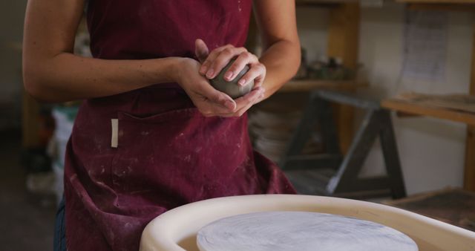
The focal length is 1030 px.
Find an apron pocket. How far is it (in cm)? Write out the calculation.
Position in the image: (152, 148)
Endpoints: (114, 186), (195, 108)
Span in pixels = sqrt((195 - 114)**2 + (186 - 108)**2) = 112 px
Physical span ~ 20.1 cm
Depth = focal length * physical span / span in pixels = 1030 * 20.1 / 112 = 184.8 cm
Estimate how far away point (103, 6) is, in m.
1.863
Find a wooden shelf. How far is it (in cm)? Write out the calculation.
Position in the image: (320, 85)
Endpoints: (279, 90), (367, 84)
Span in pixels = sqrt((367 - 279)**2 + (90 - 84)**2) = 88 px
Physical span ~ 29.7 cm
Depth = focal length * physical span / span in pixels = 1030 * 29.7 / 88 = 347.6 cm
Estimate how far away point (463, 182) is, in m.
3.148
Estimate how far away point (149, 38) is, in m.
1.864
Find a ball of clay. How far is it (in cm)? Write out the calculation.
Position in the image: (232, 83)
Endpoints: (210, 79), (253, 86)
Span in pixels = sqrt((253 - 210)**2 + (86 - 79)**2) = 44 px
Physical span ~ 7.2 cm
Depth = focal length * physical span / span in pixels = 1030 * 7.2 / 44 = 168.5 cm
